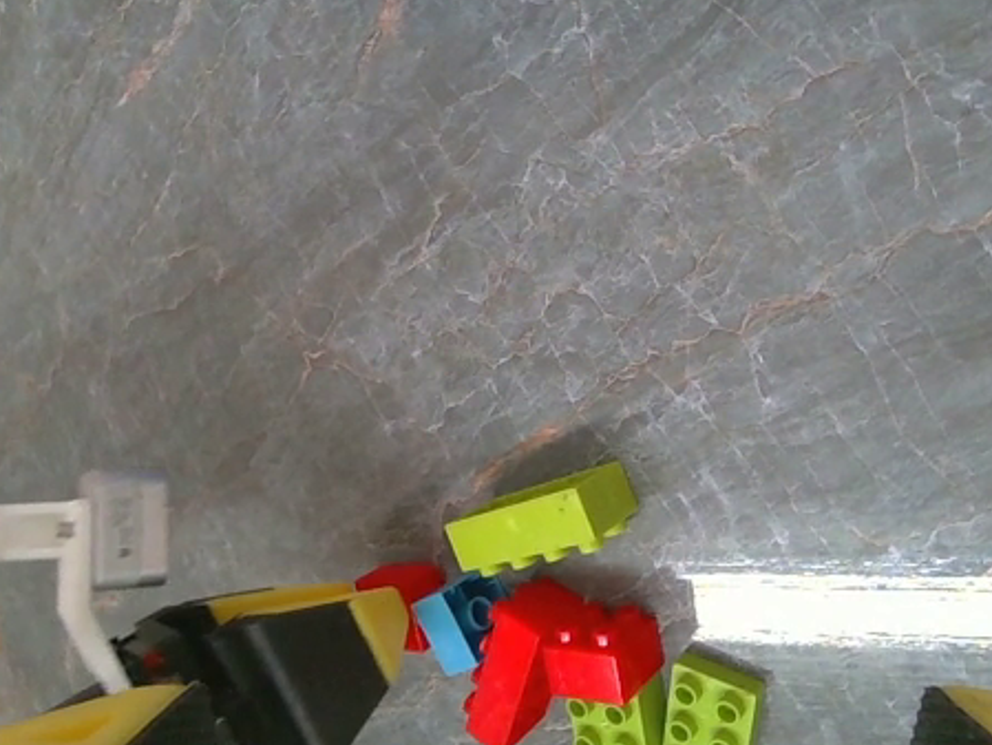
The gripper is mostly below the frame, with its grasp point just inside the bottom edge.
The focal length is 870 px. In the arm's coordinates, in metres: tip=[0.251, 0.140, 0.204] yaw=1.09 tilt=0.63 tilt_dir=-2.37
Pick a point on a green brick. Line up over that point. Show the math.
Green brick: pixel (714, 699)
Where the gripper would land: (945, 379)
Error right in the image ≈ -0.061 m
Error up in the image ≈ -0.121 m
Image right, in the arm's axes = (cos(yaw), sin(yaw)) = (cos(1.09), sin(1.09)) = (0.462, 0.887)
Image up, in the arm's axes = (-sin(yaw), cos(yaw)) = (-0.887, 0.462)
Move = error right * image right + error up * image up = -0.061 * (0.462, 0.887) + (-0.121) * (-0.887, 0.462) = (0.079, -0.110) m
New position = tip + move = (0.251, 0.140) + (0.079, -0.110) = (0.330, 0.030) m
Length of the move = sqrt(0.079^2 + (-0.110)^2) = 0.135 m
Lined up before the move (within 0.02 m)? 0.135 >= 0.02, so no
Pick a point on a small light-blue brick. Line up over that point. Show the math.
Small light-blue brick: pixel (454, 622)
Where the gripper would land: (945, 379)
Error right in the image ≈ -0.157 m
Error up in the image ≈ -0.110 m
Image right, in the arm's axes = (cos(yaw), sin(yaw)) = (cos(1.09), sin(1.09)) = (0.462, 0.887)
Image up, in the arm's axes = (-sin(yaw), cos(yaw)) = (-0.887, 0.462)
Move = error right * image right + error up * image up = -0.157 * (0.462, 0.887) + (-0.110) * (-0.887, 0.462) = (0.025, -0.190) m
New position = tip + move = (0.251, 0.140) + (0.025, -0.190) = (0.276, -0.050) m
Length of the move = sqrt(0.025^2 + (-0.190)^2) = 0.192 m
Lined up before the move (within 0.02 m)? 0.192 >= 0.02, so no
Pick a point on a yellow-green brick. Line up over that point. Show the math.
Yellow-green brick: pixel (566, 516)
Where the gripper would land: (945, 379)
Error right in the image ≈ -0.107 m
Error up in the image ≈ -0.055 m
Image right, in the arm's axes = (cos(yaw), sin(yaw)) = (cos(1.09), sin(1.09)) = (0.462, 0.887)
Image up, in the arm's axes = (-sin(yaw), cos(yaw)) = (-0.887, 0.462)
Move = error right * image right + error up * image up = -0.107 * (0.462, 0.887) + (-0.055) * (-0.887, 0.462) = (-0.001, -0.120) m
New position = tip + move = (0.251, 0.140) + (-0.001, -0.120) = (0.250, 0.020) m
Length of the move = sqrt((-0.001)^2 + (-0.120)^2) = 0.120 m
Lined up before the move (within 0.02 m)? 0.120 >= 0.02, so no
